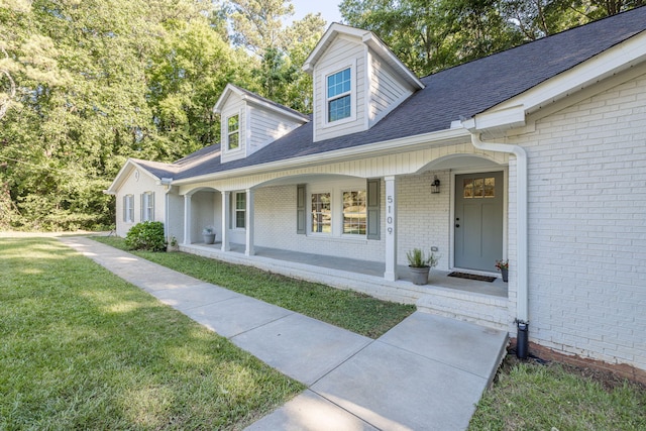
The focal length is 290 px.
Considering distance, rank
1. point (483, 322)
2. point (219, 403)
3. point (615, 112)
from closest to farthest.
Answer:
point (219, 403)
point (615, 112)
point (483, 322)

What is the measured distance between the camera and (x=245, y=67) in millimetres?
22531

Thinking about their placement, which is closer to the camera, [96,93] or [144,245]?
[144,245]

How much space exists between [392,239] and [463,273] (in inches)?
77.5

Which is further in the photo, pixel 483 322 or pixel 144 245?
pixel 144 245

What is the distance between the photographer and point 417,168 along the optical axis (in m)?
4.79

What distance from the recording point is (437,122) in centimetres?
462

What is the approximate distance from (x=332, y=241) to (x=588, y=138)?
239 inches

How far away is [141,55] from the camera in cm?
2055

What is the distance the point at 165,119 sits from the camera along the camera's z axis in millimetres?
21875

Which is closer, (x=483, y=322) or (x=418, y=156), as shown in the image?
(x=483, y=322)

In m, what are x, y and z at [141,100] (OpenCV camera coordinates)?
(-12.05, -7.65, 19.20)

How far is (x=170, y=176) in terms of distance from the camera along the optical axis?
11.4m

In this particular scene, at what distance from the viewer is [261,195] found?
34.9ft

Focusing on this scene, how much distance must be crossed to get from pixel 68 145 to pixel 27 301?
17.9 metres

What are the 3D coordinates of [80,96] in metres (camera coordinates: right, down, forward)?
(-14.22, -6.97, 16.91)

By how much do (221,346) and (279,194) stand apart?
7.03 m

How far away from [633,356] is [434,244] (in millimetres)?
3623

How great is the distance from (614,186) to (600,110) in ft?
2.80

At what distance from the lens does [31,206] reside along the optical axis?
18.0m

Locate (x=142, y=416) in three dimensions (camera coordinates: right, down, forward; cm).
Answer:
(-141, 157, 225)

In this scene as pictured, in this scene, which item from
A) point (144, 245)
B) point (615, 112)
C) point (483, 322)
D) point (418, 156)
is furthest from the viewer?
point (144, 245)

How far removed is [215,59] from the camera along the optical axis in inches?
855
